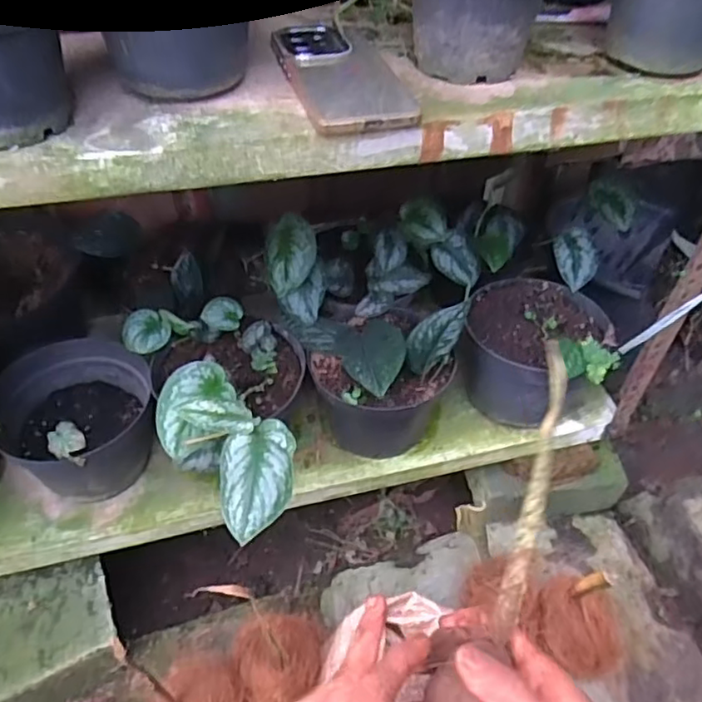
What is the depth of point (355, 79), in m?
0.47
